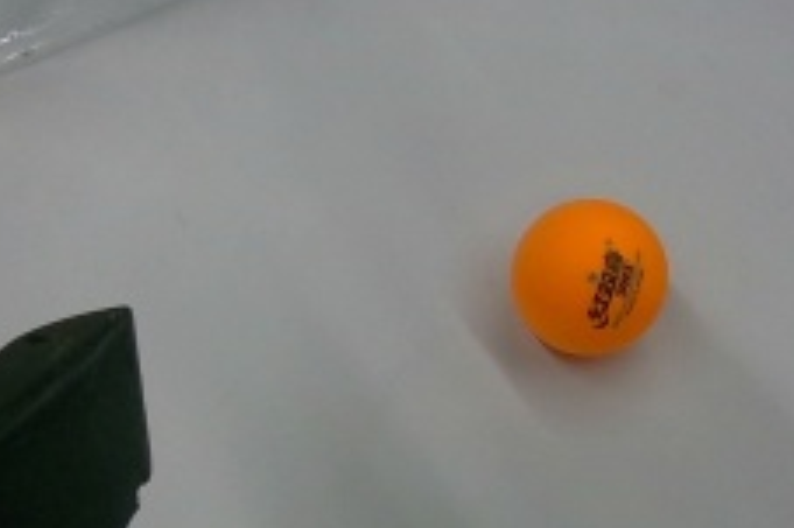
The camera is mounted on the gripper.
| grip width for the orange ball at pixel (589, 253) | 0.04 m |
